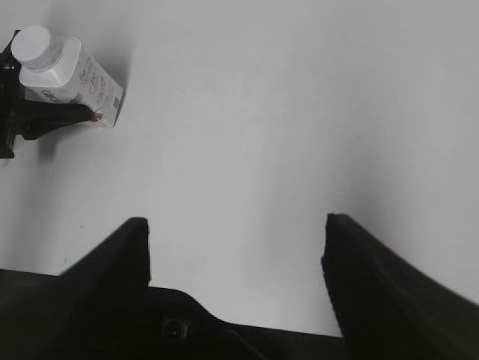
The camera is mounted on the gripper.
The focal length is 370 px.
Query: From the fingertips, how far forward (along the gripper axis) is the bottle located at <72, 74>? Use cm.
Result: 27 cm.
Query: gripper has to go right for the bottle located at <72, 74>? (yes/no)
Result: No.
